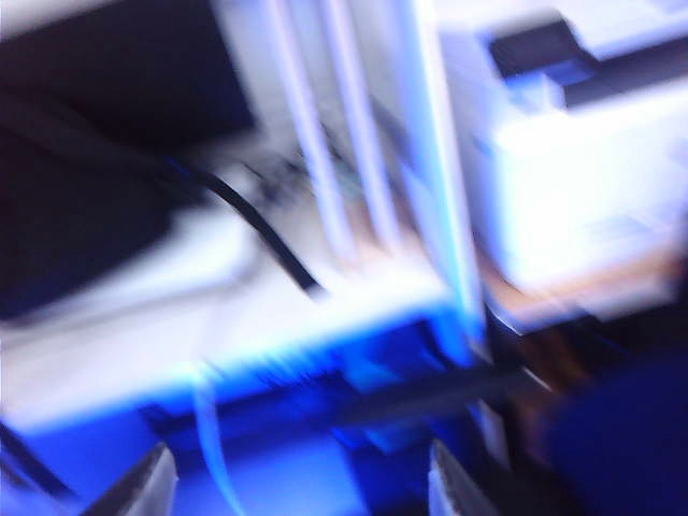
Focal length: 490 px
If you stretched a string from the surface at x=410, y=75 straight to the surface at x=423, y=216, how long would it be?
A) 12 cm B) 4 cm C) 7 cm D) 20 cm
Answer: D
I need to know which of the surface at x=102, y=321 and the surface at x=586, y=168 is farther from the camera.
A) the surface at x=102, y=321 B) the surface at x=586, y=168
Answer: A
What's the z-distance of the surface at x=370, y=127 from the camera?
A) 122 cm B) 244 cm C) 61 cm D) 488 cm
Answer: C
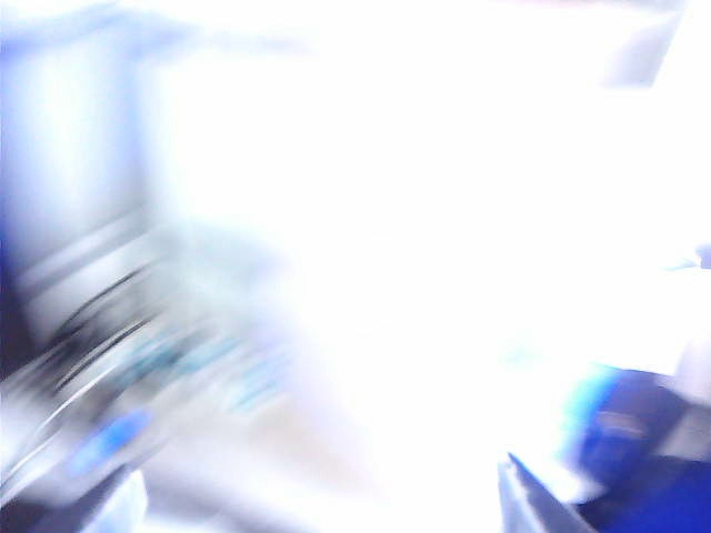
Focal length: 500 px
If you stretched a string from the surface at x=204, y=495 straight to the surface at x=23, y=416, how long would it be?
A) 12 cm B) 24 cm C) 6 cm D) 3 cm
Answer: B
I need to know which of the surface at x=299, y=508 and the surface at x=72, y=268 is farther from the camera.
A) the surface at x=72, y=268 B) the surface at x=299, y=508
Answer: A
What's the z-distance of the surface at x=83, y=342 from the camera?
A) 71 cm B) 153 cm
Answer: A
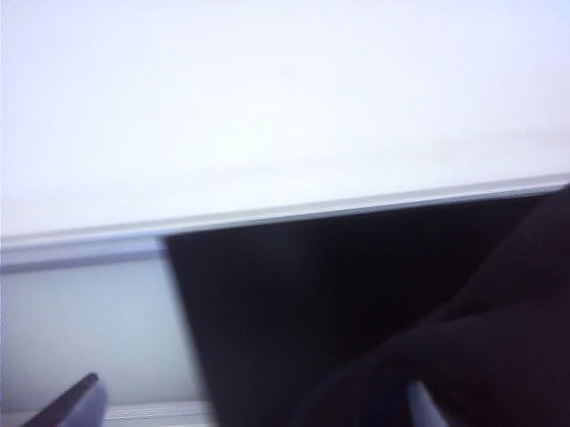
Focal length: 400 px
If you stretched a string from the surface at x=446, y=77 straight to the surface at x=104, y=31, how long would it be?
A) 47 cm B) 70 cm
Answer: A
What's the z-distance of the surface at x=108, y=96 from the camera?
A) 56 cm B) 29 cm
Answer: A
